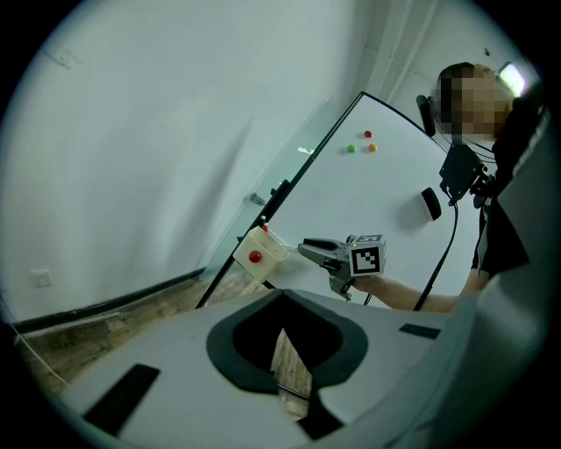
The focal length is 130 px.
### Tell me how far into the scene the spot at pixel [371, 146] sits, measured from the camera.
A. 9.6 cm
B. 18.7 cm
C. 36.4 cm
C.

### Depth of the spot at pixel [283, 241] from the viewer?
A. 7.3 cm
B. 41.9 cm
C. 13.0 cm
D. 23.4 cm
B.

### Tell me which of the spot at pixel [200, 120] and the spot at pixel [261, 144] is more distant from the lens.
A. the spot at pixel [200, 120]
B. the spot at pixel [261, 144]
B.

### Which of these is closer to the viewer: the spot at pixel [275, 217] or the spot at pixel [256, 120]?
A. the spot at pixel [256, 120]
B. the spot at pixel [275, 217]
B.

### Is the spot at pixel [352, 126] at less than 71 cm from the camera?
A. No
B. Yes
B.

